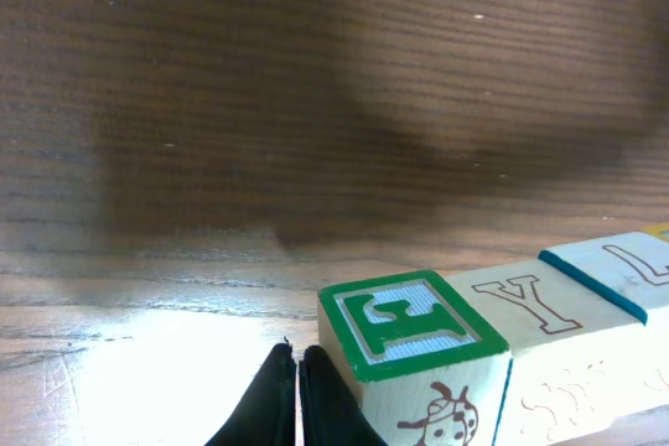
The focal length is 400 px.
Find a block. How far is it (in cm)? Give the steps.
Position in the image: (419, 354)
Endpoints: (331, 358), (509, 358)
Size in the image = 509 - 331 = 178 px
Actual size ~ 3.4 cm
Distance = focal length * actual size / size in the image = 400 * 3.4 / 178 = 7.6 cm
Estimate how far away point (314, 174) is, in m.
0.132
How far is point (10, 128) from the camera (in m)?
0.107
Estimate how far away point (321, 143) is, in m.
0.131
